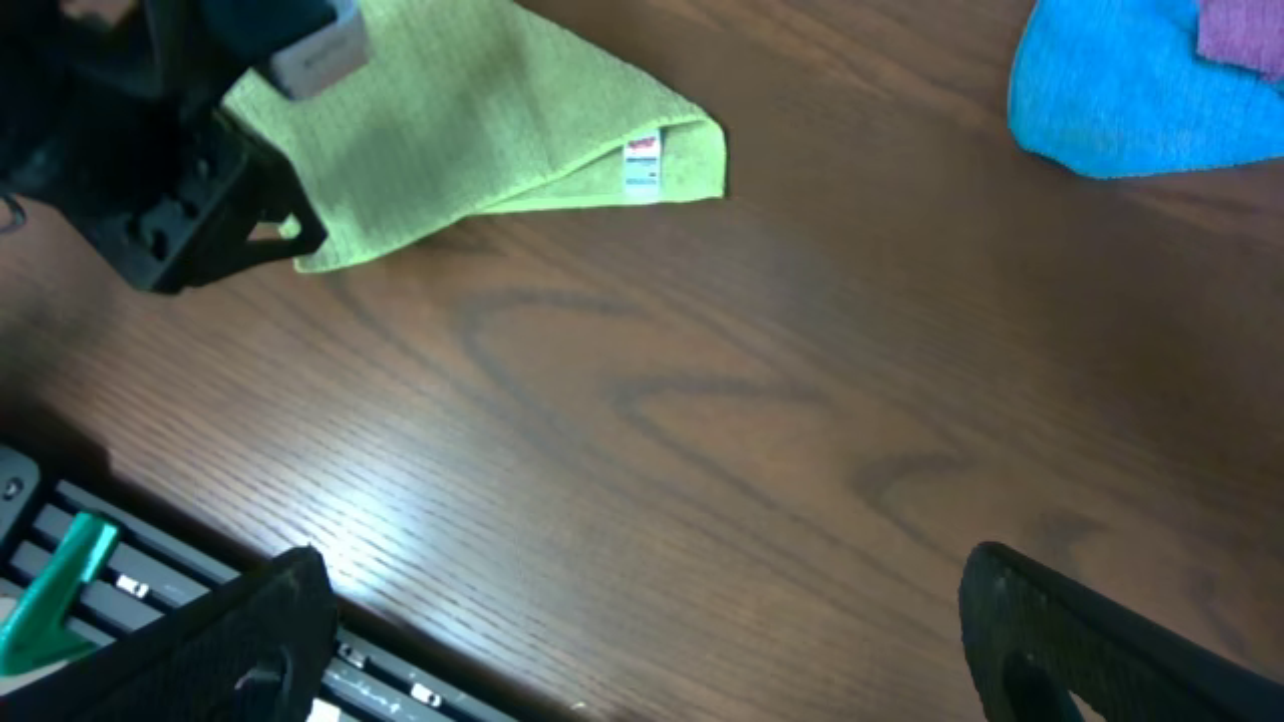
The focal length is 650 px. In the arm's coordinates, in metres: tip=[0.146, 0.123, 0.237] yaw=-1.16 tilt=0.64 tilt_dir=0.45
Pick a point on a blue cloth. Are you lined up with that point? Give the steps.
Blue cloth: pixel (1126, 109)
Where the gripper would land if lowered straight down: (648, 525)
Offset right in the picture ≈ 0.269 m
Offset up in the picture ≈ 0.232 m
Picture right, in the arm's axes = (cos(yaw), sin(yaw)) = (cos(-1.16), sin(-1.16)) = (0.399, -0.917)
Picture up, in the arm's axes = (-sin(yaw), cos(yaw)) = (0.917, 0.399)
Move = offset right × picture right + offset up × picture up = 0.269 × (0.399, -0.917) + 0.232 × (0.917, 0.399) = (0.320, -0.154) m
Target = tip + move = (0.146, 0.123) + (0.320, -0.154) = (0.466, -0.031) m
Distance to move = √(0.320² + (-0.154)²) = 0.355 m
Lined up (within 0.02 m)? 0.355 ≥ 0.02, so no
